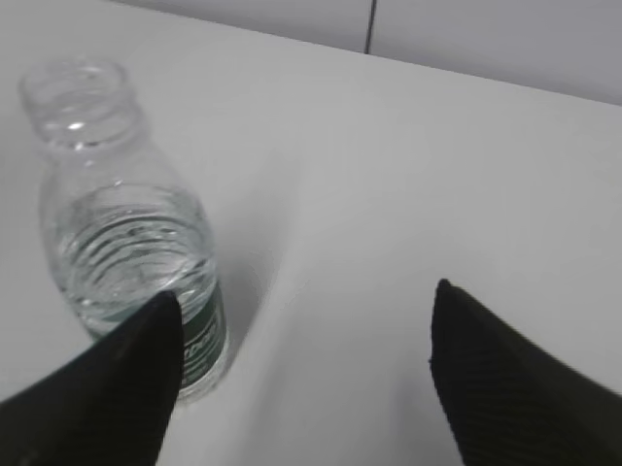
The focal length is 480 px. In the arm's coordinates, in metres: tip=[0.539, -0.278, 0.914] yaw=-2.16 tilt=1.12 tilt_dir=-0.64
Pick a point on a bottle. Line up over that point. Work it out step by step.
Bottle: at (126, 233)
Spot straight below the gripper: (278, 459)
Offset right in the image ~ -0.057 m
Offset up in the image ~ 0.041 m
Image right, in the arm's axes = (cos(yaw), sin(yaw)) = (cos(-2.16), sin(-2.16)) = (-0.556, -0.831)
Image up, in the arm's axes = (-sin(yaw), cos(yaw)) = (0.831, -0.556)
Move = offset right * image right + offset up * image up = -0.057 * (-0.556, -0.831) + 0.041 * (0.831, -0.556) = (0.066, 0.025) m
New position = tip + move = (0.539, -0.278) + (0.066, 0.025) = (0.605, -0.253) m
Distance to move = sqrt(0.066**2 + 0.025**2) = 0.071 m
Lined up already (within 0.02 m)? 0.071 >= 0.02, so no
